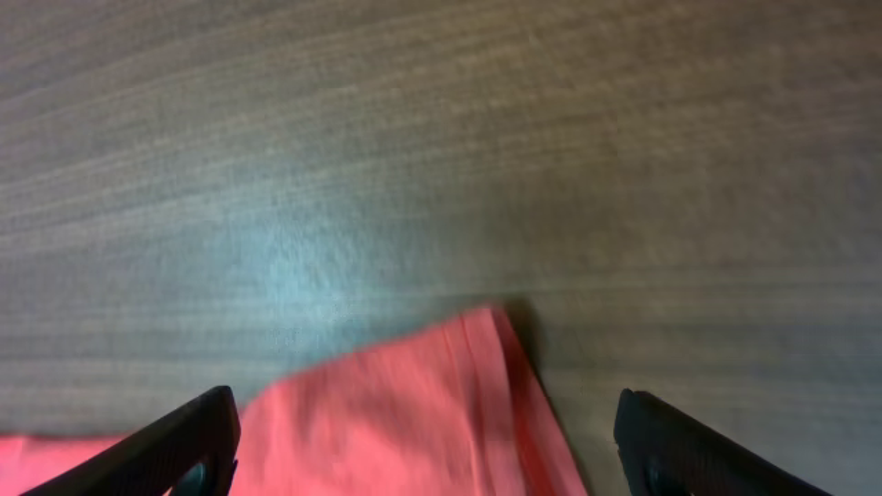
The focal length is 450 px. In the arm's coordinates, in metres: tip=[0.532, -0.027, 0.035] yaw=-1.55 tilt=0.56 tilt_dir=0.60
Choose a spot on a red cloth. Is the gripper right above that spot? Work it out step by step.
Red cloth: pixel (418, 418)
Spot straight below the gripper: (483, 366)
Offset right in the picture ≈ -0.021 m
Offset up in the picture ≈ -0.018 m
Picture right, in the arm's axes = (cos(yaw), sin(yaw)) = (cos(-1.55), sin(-1.55)) = (0.021, -1.000)
Picture up, in the arm's axes = (-sin(yaw), cos(yaw)) = (1.000, 0.021)
Move = offset right × picture right + offset up × picture up = -0.021 × (0.021, -1.000) + (-0.018) × (1.000, 0.021) = (-0.018, 0.021) m
Goal = tip + move = (0.532, -0.027) + (-0.018, 0.021) = (0.514, -0.006) m
Distance to move = √((-0.018)² + 0.021²) = 0.028 m
Lined up (within 0.02 m)? 0.028 ≥ 0.02, so no
